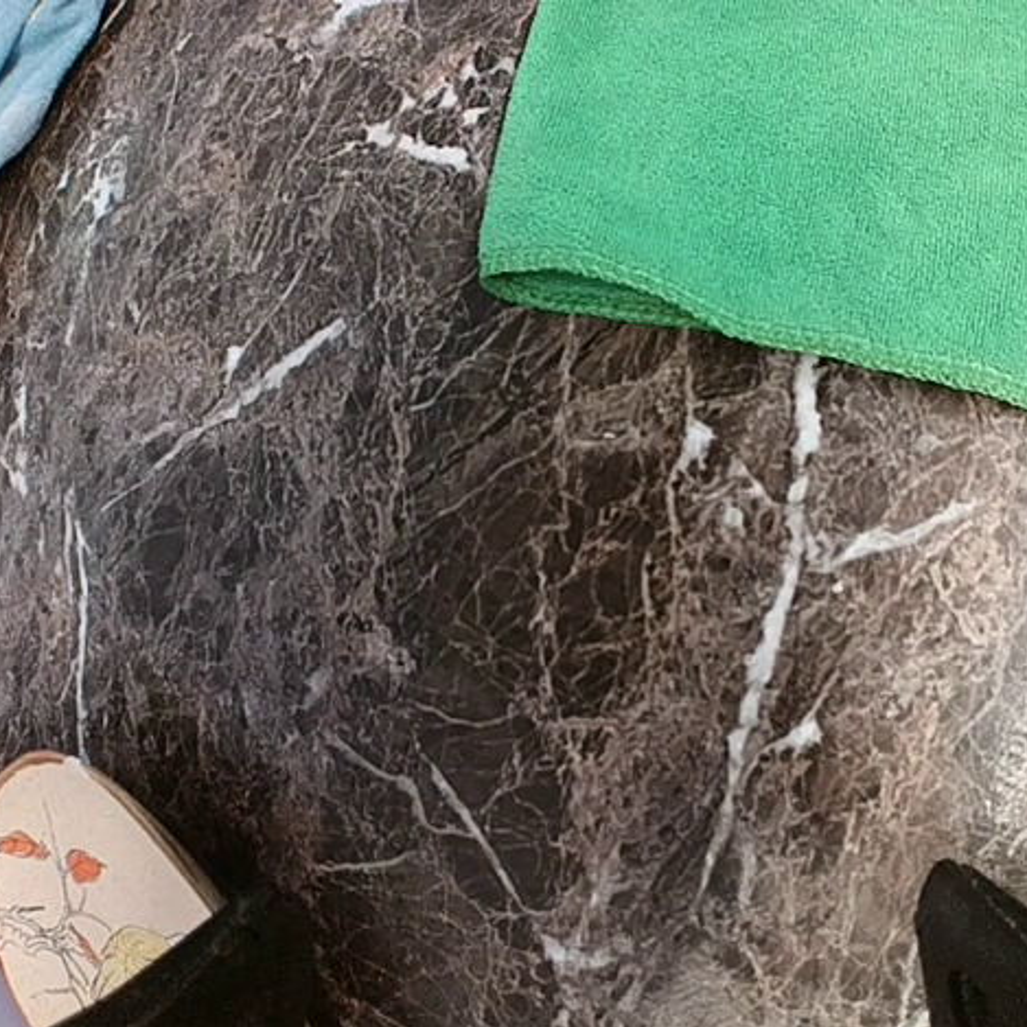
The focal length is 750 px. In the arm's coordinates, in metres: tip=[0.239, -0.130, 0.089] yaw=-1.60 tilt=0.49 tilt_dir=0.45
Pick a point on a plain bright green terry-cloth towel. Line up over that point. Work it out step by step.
Plain bright green terry-cloth towel: pixel (877, 185)
Going straight down, the gripper lands at: (695, 763)
Error right in the image ~ 0.046 m
Error up in the image ~ 0.129 m
Image right, in the arm's axes = (cos(yaw), sin(yaw)) = (cos(-1.60), sin(-1.60)) = (-0.029, -1.000)
Image up, in the arm's axes = (-sin(yaw), cos(yaw)) = (1.000, -0.029)
Move = error right * image right + error up * image up = 0.046 * (-0.029, -1.000) + 0.129 * (1.000, -0.029) = (0.128, -0.050) m
Target = tip + move = (0.239, -0.130) + (0.128, -0.050) = (0.367, -0.180) m
Length of the move = sqrt(0.128**2 + (-0.050)**2) = 0.137 m
Lined up to begin with (within 0.02 m)? 0.137 >= 0.02, so no
